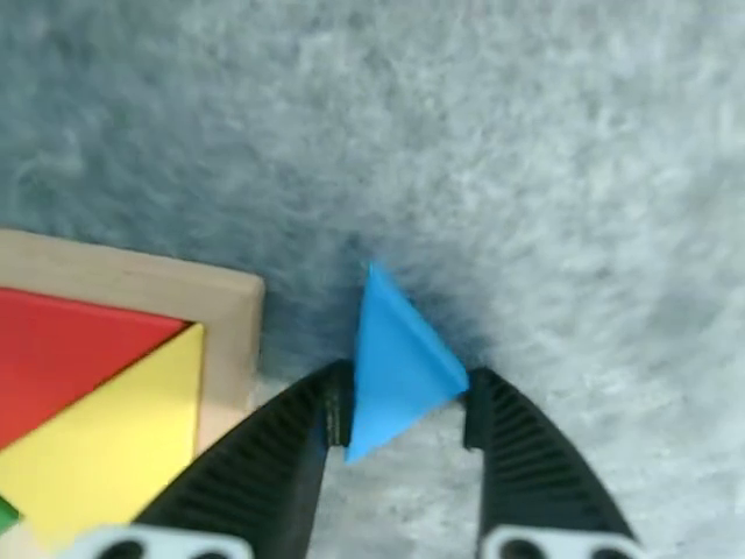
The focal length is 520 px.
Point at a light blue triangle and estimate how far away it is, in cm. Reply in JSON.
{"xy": [396, 348], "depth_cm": 11.0}
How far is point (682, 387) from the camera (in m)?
0.118
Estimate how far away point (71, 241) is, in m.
0.108
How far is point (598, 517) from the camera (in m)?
0.080
